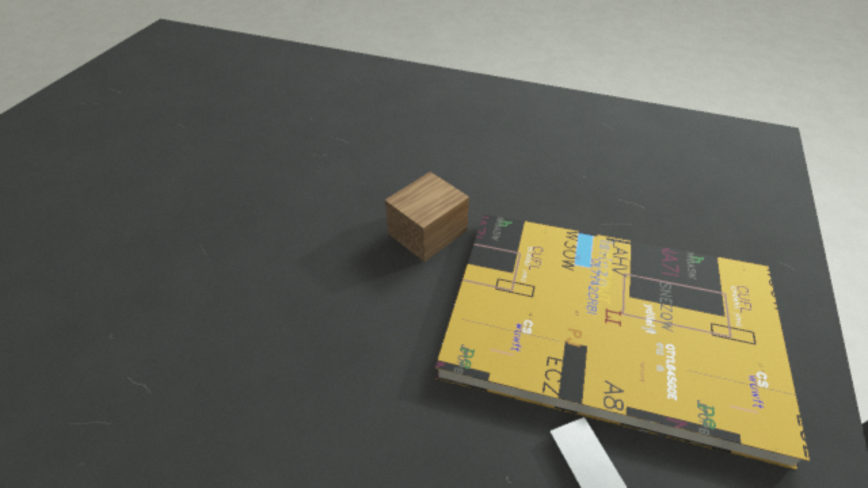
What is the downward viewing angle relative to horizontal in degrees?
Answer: 47
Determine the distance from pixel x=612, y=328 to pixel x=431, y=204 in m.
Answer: 0.170
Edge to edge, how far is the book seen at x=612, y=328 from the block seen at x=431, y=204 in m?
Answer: 0.012
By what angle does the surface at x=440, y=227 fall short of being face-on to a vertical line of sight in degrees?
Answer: 89
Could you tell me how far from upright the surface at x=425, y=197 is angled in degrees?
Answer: 90
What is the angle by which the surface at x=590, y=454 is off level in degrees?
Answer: 0
